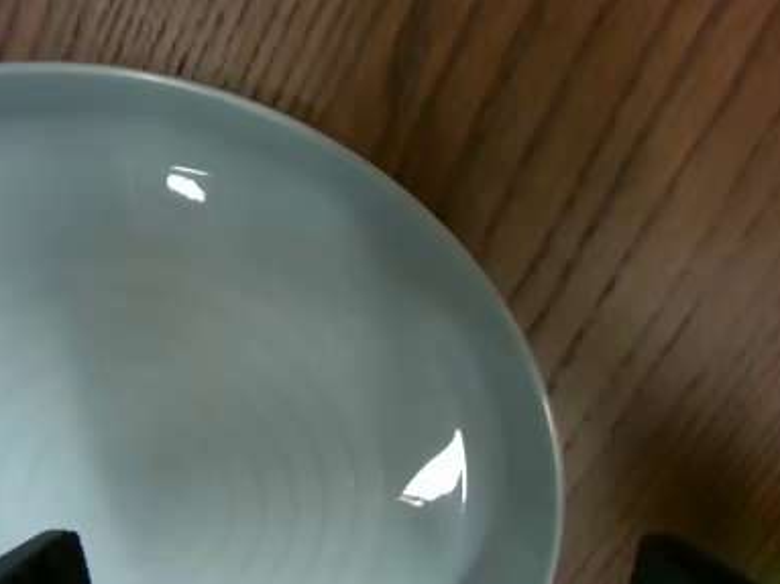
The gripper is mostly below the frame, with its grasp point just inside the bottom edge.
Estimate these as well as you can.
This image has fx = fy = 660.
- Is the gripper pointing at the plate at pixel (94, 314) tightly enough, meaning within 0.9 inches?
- no
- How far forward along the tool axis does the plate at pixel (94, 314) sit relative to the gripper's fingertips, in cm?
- ~5.7 centimetres
